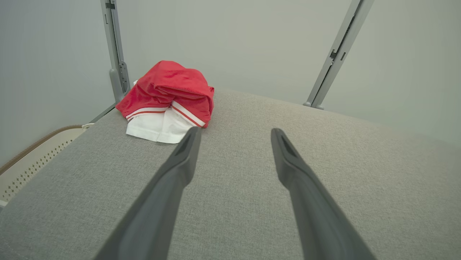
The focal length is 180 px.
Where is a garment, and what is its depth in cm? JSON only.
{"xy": [167, 105], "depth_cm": 33.2}
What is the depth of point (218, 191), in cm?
25.1
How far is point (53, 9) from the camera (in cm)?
47.4
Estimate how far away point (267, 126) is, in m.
0.390
